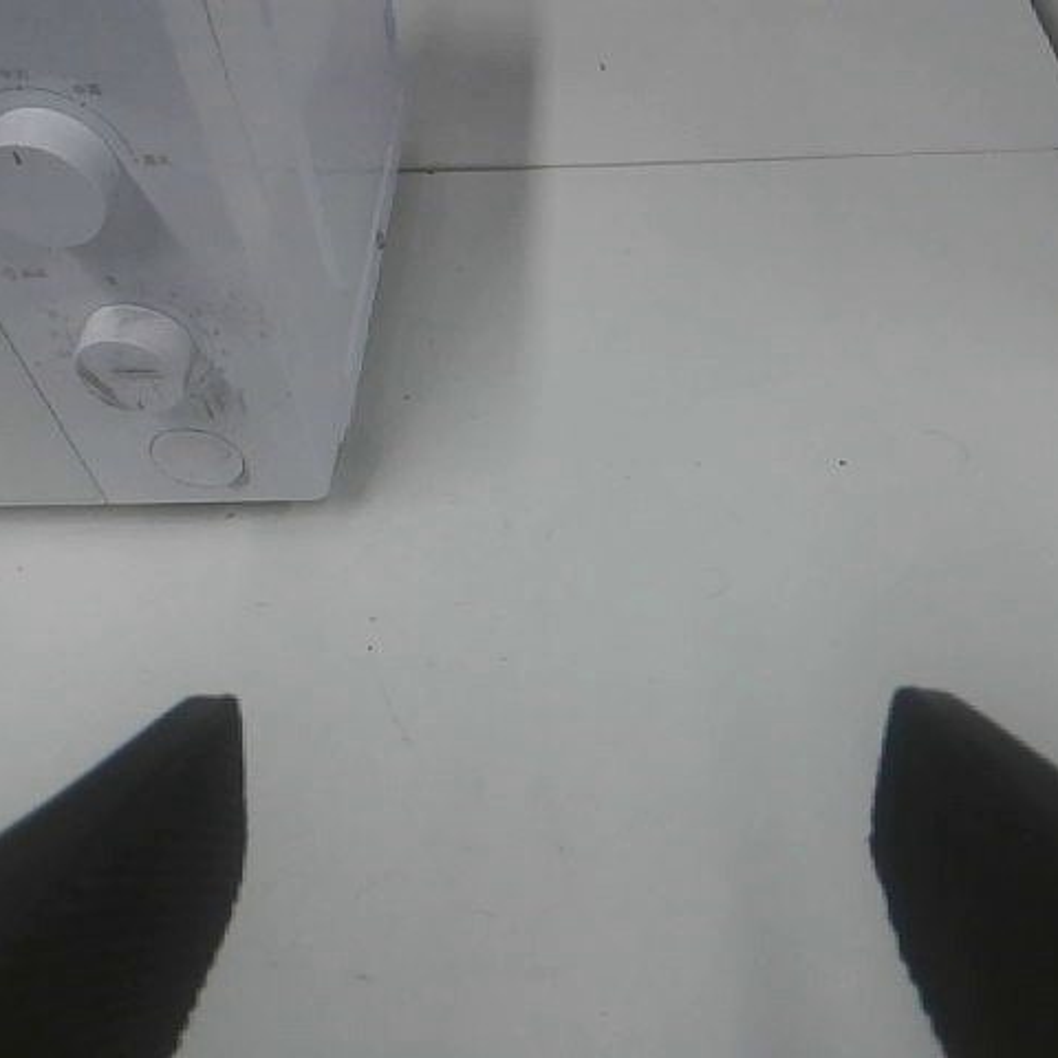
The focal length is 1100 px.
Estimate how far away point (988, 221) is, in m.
0.574
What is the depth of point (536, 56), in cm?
69.0
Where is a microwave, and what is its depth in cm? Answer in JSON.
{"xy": [122, 199], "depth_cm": 33.6}
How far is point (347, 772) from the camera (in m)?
0.395
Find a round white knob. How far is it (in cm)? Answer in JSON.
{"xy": [42, 166], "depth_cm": 30.8}
